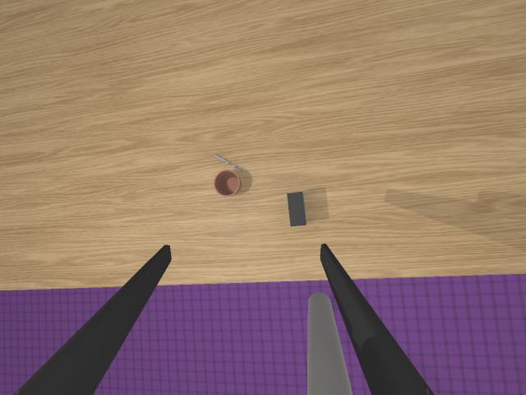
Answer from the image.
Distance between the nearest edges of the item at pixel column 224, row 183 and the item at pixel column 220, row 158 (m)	0.012 m
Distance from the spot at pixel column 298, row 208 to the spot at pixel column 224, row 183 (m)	0.159 m
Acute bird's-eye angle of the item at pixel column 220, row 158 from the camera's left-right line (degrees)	28°
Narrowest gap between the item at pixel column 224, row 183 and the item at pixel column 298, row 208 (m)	0.084 m
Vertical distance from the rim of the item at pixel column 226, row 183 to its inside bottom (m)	0.037 m
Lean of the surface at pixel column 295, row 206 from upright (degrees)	90°
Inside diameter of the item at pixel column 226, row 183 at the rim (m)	0.041 m
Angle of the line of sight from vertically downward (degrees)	11°
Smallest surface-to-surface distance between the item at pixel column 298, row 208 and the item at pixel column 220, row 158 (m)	0.100 m
